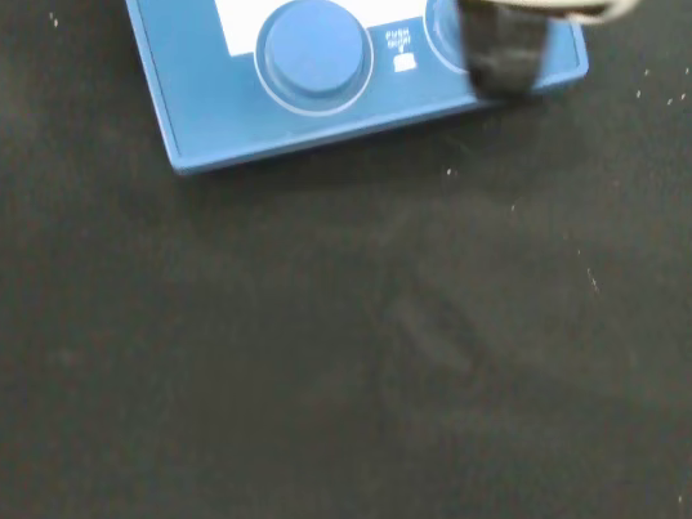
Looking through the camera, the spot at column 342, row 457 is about ten inches away.
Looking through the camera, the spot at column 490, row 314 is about eleven inches away.
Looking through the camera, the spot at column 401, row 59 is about eleven inches away.
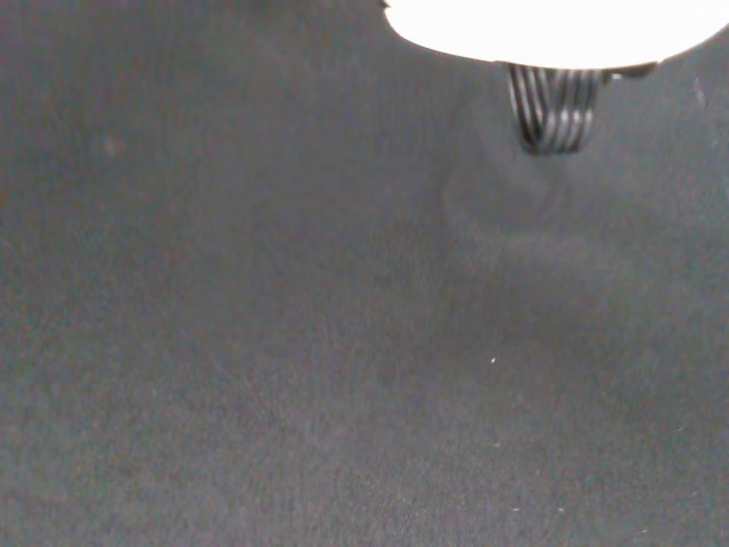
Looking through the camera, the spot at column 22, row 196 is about nine inches away.
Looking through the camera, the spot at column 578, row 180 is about nine inches away.
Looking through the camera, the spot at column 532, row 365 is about nine inches away.
